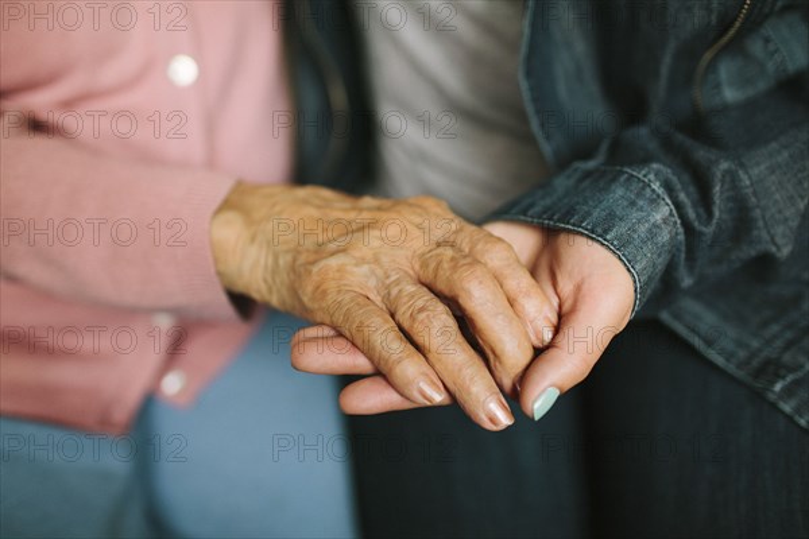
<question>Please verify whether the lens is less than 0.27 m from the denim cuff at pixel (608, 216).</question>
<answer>nope</answer>
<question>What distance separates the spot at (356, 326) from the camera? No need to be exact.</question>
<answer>0.50 m</answer>
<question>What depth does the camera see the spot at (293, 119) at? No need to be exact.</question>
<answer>0.68 m</answer>
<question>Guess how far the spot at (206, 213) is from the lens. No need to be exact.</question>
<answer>0.56 m</answer>
